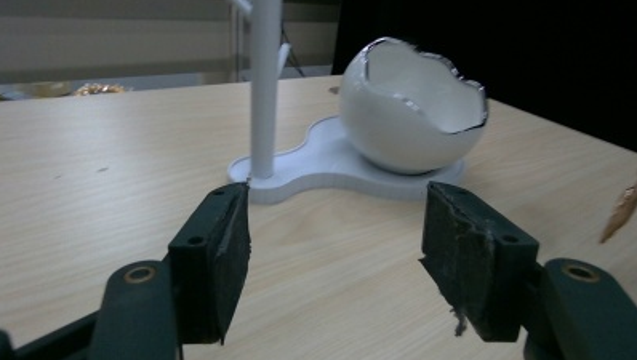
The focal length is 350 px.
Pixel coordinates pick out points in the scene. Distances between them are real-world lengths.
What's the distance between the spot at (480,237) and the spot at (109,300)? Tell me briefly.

approx 6.9 cm

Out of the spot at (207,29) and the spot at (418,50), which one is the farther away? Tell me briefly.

Farther: the spot at (207,29)

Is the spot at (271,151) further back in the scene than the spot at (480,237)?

yes

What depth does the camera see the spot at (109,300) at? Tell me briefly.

Roughly 6.3 cm.

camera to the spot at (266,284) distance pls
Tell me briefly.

Approximately 21.2 cm.

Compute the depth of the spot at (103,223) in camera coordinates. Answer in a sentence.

The depth is 24.0 cm.

